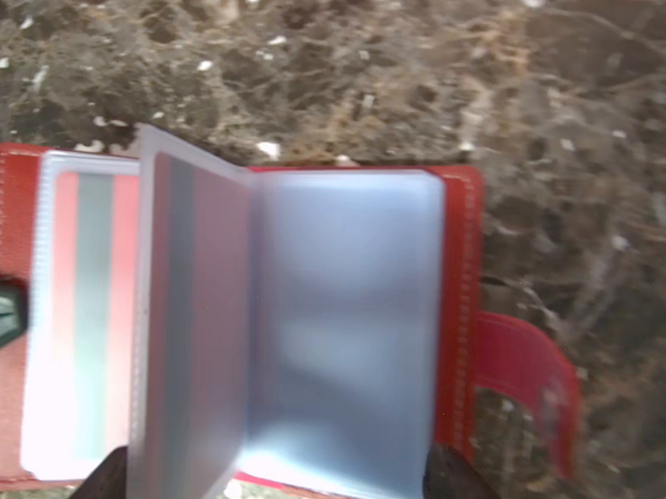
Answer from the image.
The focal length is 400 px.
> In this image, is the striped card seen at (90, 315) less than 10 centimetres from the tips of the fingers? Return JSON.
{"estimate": true}
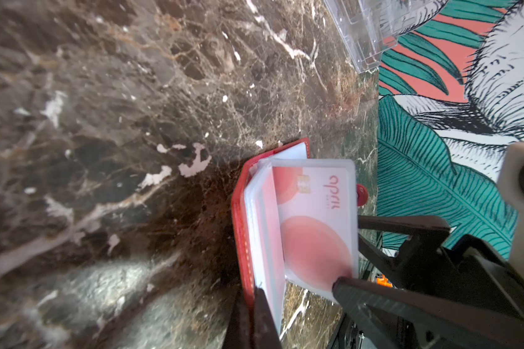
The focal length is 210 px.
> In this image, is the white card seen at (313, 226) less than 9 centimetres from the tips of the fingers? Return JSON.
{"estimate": true}
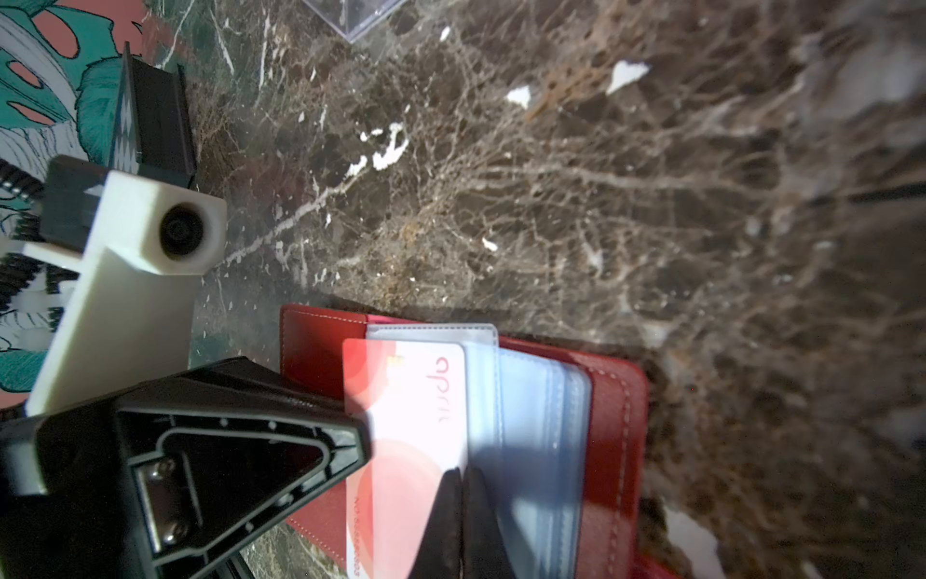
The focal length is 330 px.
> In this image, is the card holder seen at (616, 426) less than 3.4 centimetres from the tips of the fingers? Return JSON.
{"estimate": false}
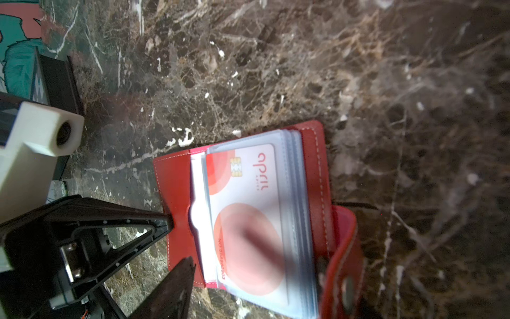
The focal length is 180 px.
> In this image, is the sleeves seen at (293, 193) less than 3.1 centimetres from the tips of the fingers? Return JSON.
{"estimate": false}
